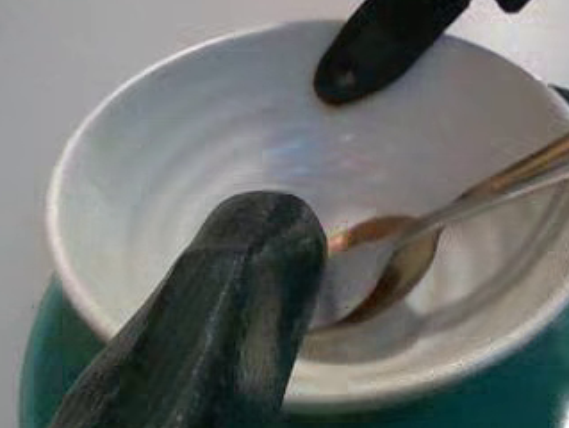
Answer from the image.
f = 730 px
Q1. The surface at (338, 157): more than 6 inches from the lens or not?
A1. Yep

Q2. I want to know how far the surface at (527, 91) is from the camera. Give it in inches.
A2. Approximately 8.9 inches

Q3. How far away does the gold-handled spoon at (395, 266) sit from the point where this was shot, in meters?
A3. Approximately 0.229 meters

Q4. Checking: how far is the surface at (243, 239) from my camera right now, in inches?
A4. Approximately 3.3 inches

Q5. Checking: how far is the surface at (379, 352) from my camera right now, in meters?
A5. Approximately 0.218 meters

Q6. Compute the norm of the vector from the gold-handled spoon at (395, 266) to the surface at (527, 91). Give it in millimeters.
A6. Approximately 70 millimeters

